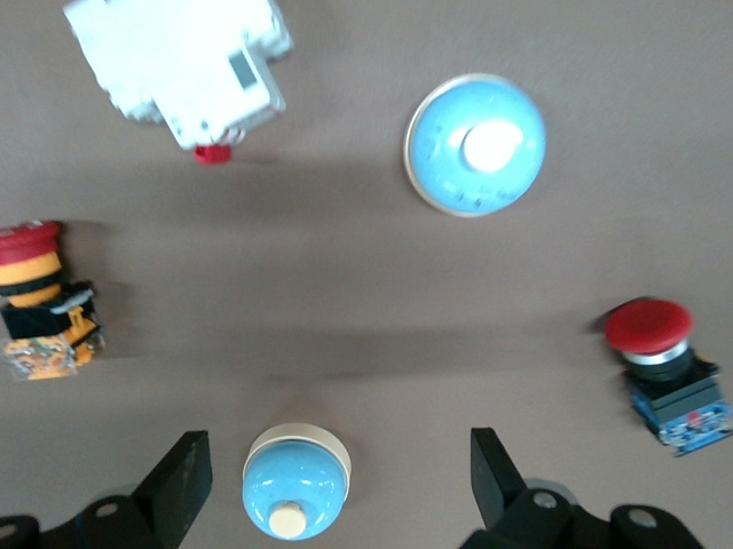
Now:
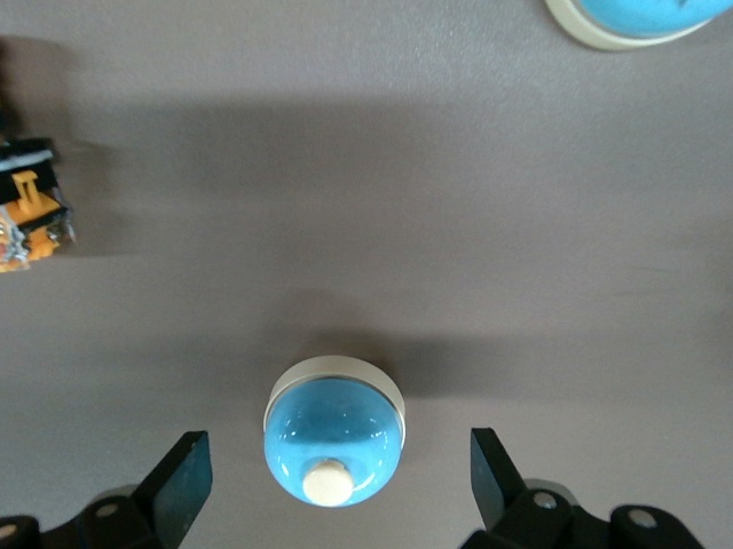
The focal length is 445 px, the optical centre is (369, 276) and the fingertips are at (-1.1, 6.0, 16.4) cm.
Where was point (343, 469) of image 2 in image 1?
[298, 509]
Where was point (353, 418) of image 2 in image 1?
[307, 470]
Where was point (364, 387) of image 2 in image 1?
[316, 446]
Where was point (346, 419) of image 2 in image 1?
[302, 471]
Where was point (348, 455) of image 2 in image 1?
[303, 499]
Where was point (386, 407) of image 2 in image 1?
[332, 461]
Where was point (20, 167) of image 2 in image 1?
[73, 306]
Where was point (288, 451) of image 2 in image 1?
[259, 496]
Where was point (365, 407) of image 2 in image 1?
[316, 462]
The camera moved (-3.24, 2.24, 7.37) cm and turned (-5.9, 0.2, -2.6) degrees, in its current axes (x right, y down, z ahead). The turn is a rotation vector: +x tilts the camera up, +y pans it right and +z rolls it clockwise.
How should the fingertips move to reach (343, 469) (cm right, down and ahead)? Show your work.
Same point in image 1: (298, 509)
Lens distortion: small
With the camera's turn undone = (298, 509) rotated by (5.9, -0.2, 2.6) degrees = (291, 450)
Disparity in x = 291 - 343 = -52 px
Pixels from centre = 291 - 369 = -78 px
Depth = (focal length · move right - pixels from centre · move ahead) / disparity = (445 · (-3.24) - (-78) · 7.37) / (-52) = (-1441.8 - (-574.86)) / (-52) = -866.94 / (-52) = 16.7 cm
Right of the camera = (x - centre x) · depth / focal length = (343 - 369) · 16.7 / 445 = -1.0 cm
Down from the camera = (y - centre y) · depth / focal length = (469 - 276) · 16.7 / 445 = 7.2 cm
Offset = (right, down, depth) - fingertips = (-1.0, 7.2, 16.7) - (-1.1, 6.0, 16.4) = (0.1, 1.2, 0.3) cm
Is that point where the fingertips would close? maybe
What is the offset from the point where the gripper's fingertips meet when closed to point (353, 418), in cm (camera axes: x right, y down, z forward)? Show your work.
Same point in image 1: (307, 470)
Lens distortion: small
With the camera's turn undone = (307, 470) rotated by (5.9, -0.2, 2.6) degrees = (300, 415)
Disparity in x = 300 - 353 = -53 px
Pixels from centre = 300 - 369 = -69 px
Depth = (focal length · move right - pixels from centre · move ahead) / disparity = (445 · (-3.24) - (-69) · 7.37) / (-53) = (-1441.8 - (-508.53)) / (-53) = -933.27 / (-53) = 17.6 cm
Right of the camera = (x - centre x) · depth / focal length = (353 - 369) · 17.6 / 445 = -0.6 cm
Down from the camera = (y - centre y) · depth / focal length = (418 - 276) · 17.6 / 445 = 5.6 cm
Offset = (right, down, depth) - fingertips = (-0.6, 5.6, 17.6) - (-1.1, 6.0, 16.4) = (0.5, -0.4, 1.2) cm
Is that point where the fingertips would close? maybe
